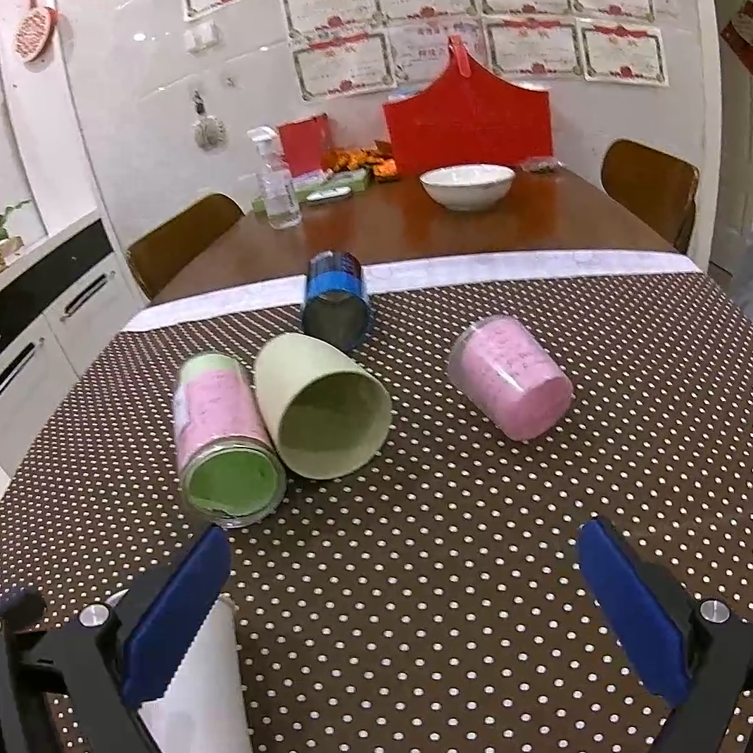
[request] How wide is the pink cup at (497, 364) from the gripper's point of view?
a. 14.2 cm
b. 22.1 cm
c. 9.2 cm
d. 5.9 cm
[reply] d. 5.9 cm
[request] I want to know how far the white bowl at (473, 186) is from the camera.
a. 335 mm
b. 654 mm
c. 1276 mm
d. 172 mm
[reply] b. 654 mm
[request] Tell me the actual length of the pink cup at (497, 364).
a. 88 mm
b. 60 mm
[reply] a. 88 mm
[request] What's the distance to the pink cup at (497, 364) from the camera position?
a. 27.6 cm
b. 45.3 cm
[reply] a. 27.6 cm
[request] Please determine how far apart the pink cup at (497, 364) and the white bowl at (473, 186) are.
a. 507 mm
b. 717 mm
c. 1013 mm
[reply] a. 507 mm
